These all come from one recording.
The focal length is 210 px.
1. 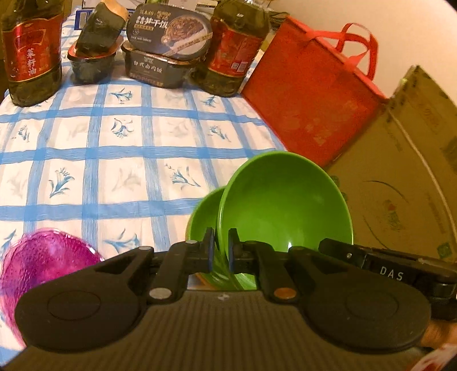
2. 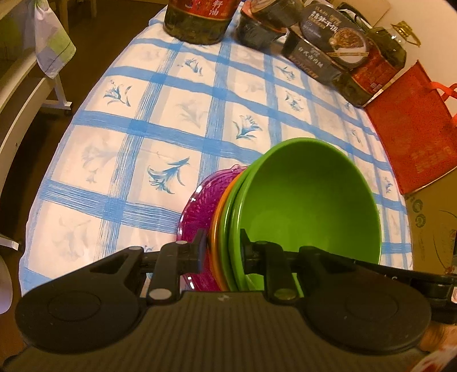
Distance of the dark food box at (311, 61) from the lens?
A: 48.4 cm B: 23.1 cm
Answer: A
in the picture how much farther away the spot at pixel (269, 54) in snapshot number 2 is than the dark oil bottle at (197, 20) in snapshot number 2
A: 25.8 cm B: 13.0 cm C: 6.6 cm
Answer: B
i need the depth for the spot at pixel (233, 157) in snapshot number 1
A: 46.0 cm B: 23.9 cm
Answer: A
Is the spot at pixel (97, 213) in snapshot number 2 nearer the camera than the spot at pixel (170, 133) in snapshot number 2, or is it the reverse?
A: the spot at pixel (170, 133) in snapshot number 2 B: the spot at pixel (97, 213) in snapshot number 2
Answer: B
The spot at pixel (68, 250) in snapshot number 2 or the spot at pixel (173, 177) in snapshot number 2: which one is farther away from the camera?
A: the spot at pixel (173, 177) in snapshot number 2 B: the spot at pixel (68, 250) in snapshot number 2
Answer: A
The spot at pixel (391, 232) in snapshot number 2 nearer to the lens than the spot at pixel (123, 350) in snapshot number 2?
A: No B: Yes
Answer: A
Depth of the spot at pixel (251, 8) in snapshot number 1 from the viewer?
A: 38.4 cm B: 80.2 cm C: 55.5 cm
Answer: A
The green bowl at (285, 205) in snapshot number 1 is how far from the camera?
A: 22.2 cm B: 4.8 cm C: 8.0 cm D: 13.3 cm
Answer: A
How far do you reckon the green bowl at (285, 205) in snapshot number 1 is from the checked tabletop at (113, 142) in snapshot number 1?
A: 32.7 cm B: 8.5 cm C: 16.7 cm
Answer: A
